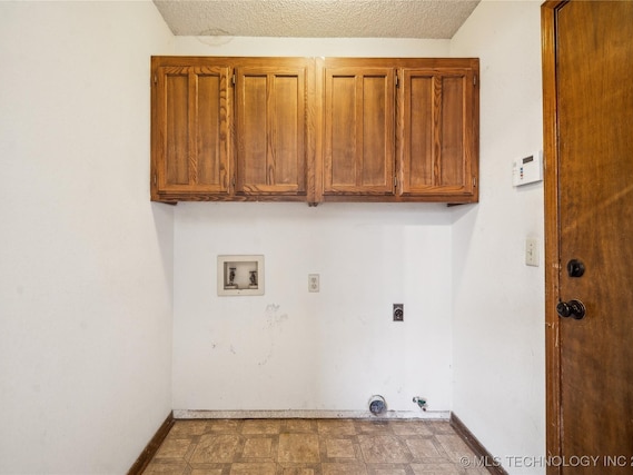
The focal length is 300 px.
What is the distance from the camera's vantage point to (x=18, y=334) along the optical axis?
848mm

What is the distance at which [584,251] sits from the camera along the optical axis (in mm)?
1070

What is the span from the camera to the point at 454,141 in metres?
1.70

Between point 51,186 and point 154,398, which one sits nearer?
point 51,186

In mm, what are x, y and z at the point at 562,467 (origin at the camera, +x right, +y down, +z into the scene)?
(928, 871, 1161)

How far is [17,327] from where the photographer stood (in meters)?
0.84

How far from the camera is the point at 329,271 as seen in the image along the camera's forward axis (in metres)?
2.02

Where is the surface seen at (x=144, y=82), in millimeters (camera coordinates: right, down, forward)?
(-914, -819, 1551)

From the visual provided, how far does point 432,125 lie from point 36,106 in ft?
5.65

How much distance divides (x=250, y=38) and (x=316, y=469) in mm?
2590

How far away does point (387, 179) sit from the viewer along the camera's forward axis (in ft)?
5.52

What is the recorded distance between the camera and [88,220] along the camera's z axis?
1.12 metres

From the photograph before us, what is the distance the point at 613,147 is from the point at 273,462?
1.98 metres

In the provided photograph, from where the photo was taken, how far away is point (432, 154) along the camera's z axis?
1.69 meters

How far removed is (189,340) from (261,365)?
509mm

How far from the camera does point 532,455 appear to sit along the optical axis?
4.30ft

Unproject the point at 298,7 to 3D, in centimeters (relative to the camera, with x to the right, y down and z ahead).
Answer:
(-10, -132, 171)

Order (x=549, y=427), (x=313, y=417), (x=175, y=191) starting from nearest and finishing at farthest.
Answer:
(x=549, y=427) < (x=175, y=191) < (x=313, y=417)

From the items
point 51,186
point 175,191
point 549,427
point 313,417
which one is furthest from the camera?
point 313,417

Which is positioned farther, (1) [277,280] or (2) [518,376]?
(1) [277,280]

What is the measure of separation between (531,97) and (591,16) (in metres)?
0.30

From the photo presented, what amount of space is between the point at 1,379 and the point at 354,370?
68.0 inches

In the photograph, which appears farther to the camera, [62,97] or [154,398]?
[154,398]
